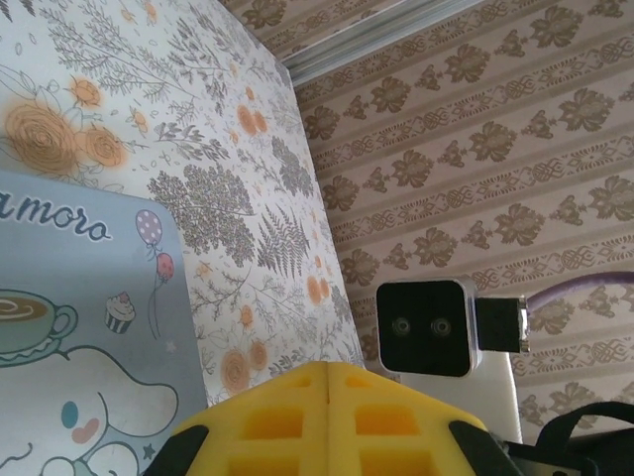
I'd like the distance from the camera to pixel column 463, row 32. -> That's 64.8 cm.
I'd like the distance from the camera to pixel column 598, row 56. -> That's 57.7 cm.
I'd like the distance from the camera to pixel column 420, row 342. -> That's 16.8 cm.
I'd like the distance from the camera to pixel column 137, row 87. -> That's 31.3 cm.
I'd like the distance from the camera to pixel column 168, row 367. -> That's 16.8 cm.
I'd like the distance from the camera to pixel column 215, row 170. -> That's 38.7 cm.
